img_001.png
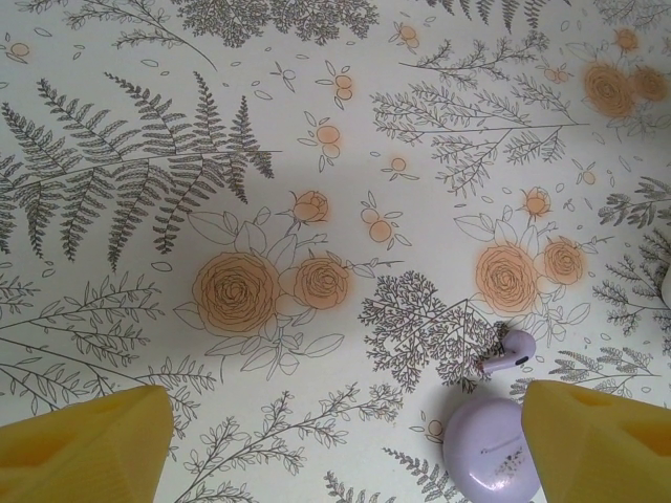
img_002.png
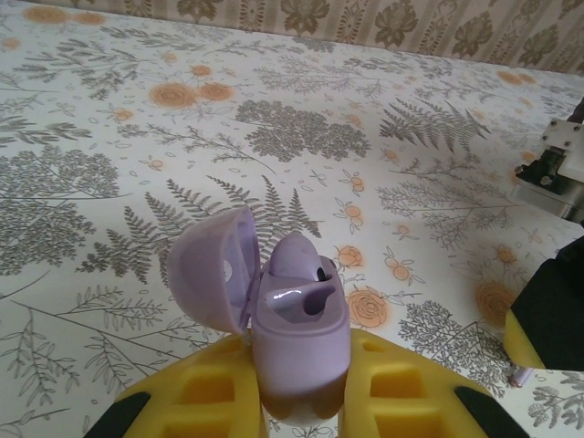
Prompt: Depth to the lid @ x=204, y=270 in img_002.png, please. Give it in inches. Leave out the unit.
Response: 2.6

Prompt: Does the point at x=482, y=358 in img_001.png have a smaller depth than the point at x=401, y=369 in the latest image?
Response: no

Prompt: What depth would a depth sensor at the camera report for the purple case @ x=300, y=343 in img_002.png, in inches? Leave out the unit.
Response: 2.5

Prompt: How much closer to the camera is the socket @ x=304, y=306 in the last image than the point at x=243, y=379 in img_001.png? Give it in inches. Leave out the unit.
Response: 4.1

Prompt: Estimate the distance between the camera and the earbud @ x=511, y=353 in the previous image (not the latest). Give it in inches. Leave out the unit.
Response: 8.2

